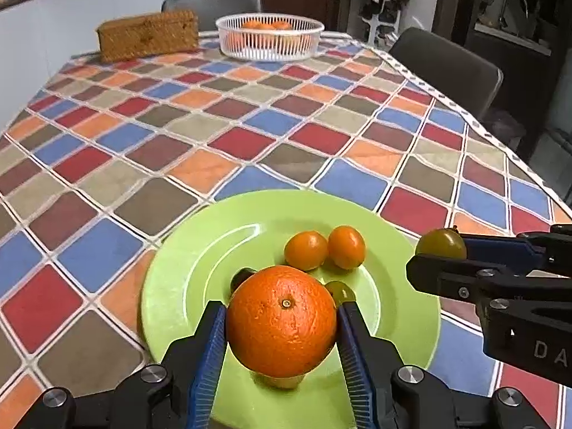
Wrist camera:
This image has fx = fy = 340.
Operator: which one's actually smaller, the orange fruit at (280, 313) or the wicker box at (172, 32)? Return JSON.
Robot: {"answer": "orange fruit"}
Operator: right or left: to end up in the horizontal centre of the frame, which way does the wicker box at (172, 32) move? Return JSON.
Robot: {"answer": "right"}
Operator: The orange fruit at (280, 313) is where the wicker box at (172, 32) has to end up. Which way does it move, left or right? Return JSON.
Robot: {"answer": "right"}
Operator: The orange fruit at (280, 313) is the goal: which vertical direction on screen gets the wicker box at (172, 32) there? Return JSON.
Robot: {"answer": "down"}
